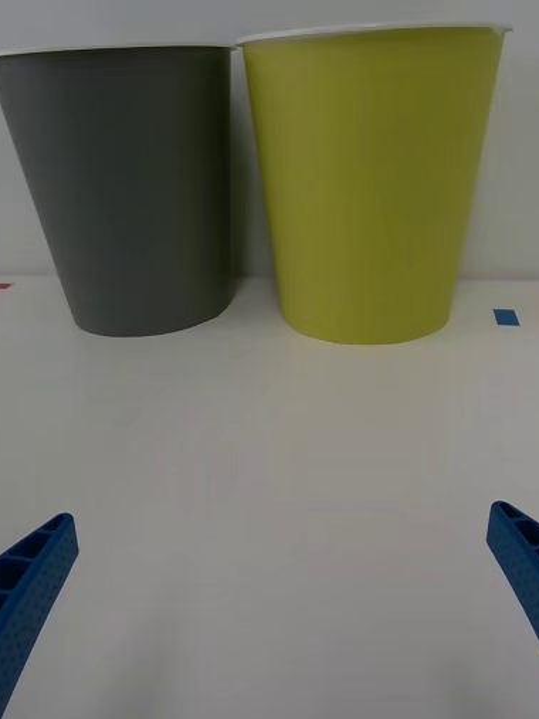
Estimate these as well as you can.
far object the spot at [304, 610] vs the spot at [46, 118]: The spot at [46, 118]
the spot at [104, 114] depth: 40.3 cm
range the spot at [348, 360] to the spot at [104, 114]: 25.7 cm
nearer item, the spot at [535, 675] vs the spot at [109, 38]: The spot at [535, 675]
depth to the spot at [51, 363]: 46.4 cm
